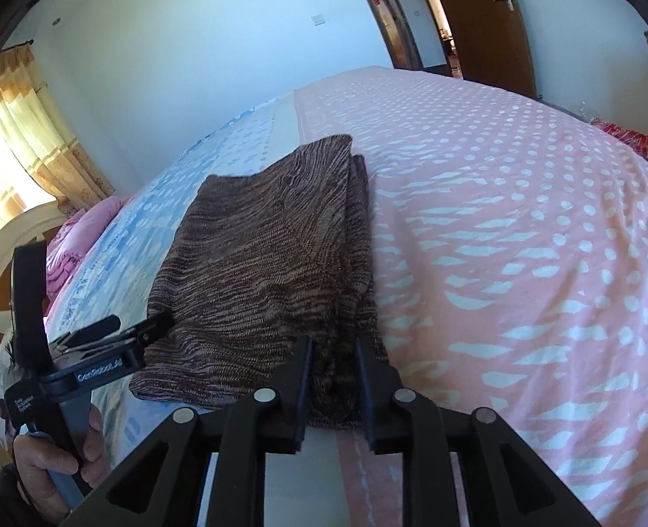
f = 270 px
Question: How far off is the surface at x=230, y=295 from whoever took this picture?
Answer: approximately 173 mm

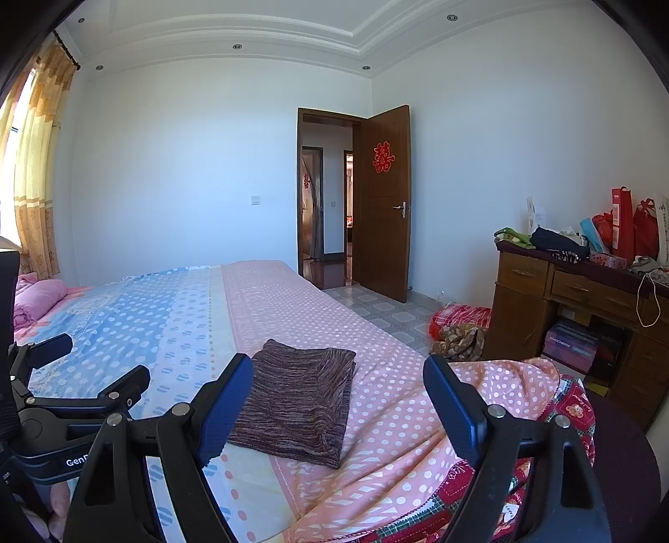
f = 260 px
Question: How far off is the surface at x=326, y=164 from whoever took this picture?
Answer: approximately 4206 mm

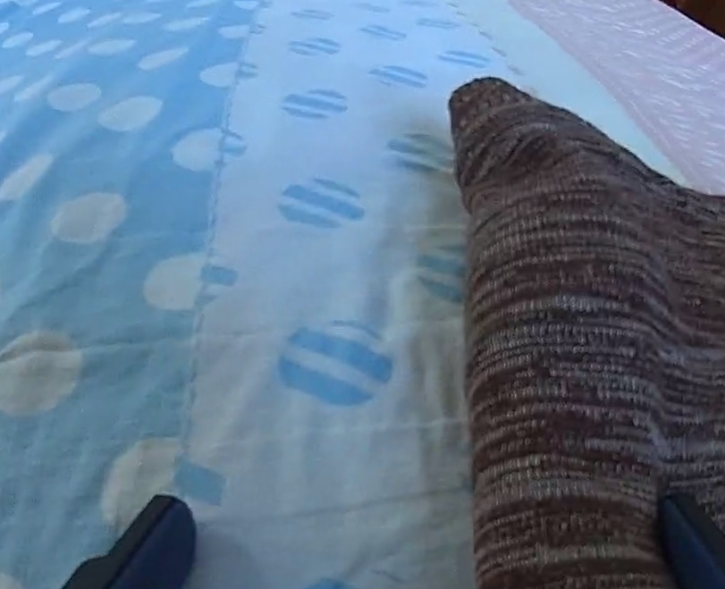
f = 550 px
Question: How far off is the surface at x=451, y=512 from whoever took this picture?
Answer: approximately 114 mm

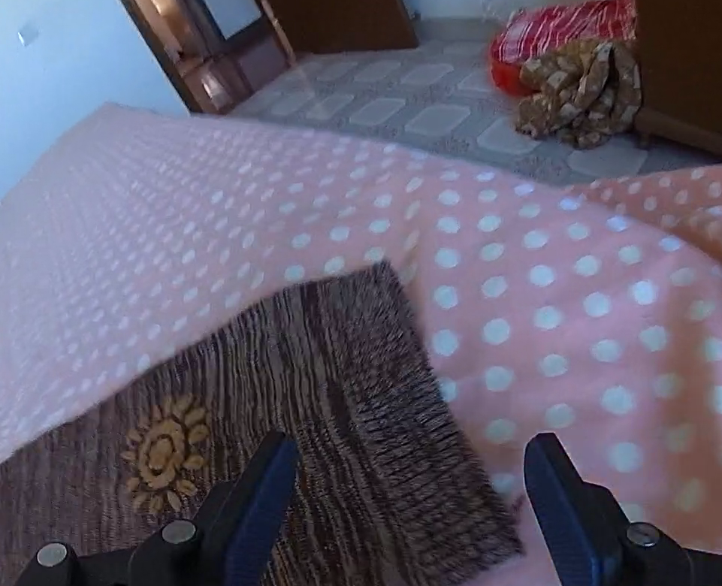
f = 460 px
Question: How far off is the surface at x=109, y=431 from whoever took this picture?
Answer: approximately 215 mm

